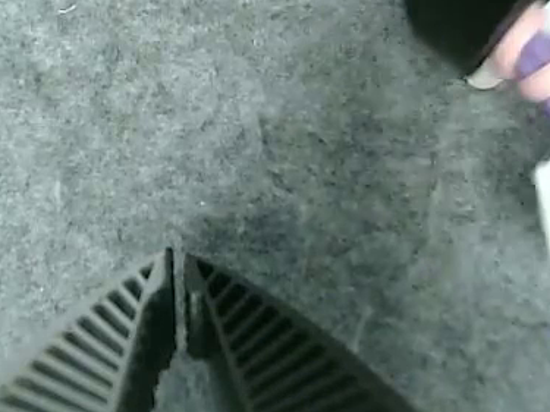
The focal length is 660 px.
**How far does the camera sit from point 49,226 in centimetres? Answer in a sentence.**
The image puts point 49,226 at a depth of 15.7 centimeters.

**How far does the camera sit from point 104,166 in centimetres? Answer in a sentence.**
The image puts point 104,166 at a depth of 16.2 centimeters.

**How far does the camera sit from point 275,101 in centimetres? Answer in a sentence.**
The image puts point 275,101 at a depth of 17.1 centimeters.

**How far does the camera sit from point 88,311 in centimetres? Answer in a sentence.**
The image puts point 88,311 at a depth of 10.5 centimeters.

**How far does the camera sit from point 509,153 in centimetres? Answer in a sentence.**
The image puts point 509,153 at a depth of 17.2 centimeters.

**How far does the camera sit from point 3,60 in centimetres? Answer in a sentence.**
The image puts point 3,60 at a depth of 16.7 centimeters.

**Estimate depth: point 5,248. Use centimetres. Answer in a sentence.**
In camera coordinates, point 5,248 has a depth of 15.5 centimeters.

**Determine the distance from point 49,226 to point 3,60. Use centimetres. Tell me briefly.**
Straight-line distance, point 49,226 to point 3,60: 4.7 centimeters.

